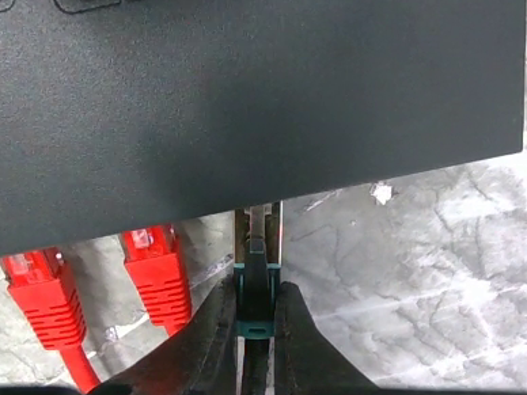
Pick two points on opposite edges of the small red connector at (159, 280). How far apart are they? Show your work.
Real size ≈ 1.3 cm
Endpoints: (134, 285), (186, 276)
Apparent size = √((186 - 134)² + (285 - 276)²) = 53 px
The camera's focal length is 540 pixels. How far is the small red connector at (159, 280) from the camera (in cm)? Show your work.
Depth = focal length · real size / apparent size = 540 · 1.3 / 53 = 13.2 cm
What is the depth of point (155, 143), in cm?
10.6
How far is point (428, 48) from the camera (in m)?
0.10
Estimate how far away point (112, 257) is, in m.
0.14
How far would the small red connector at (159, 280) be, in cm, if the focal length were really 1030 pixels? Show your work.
Depth = focal length · real size / apparent size = 1030 · 1.3 / 53 = 25.3 cm
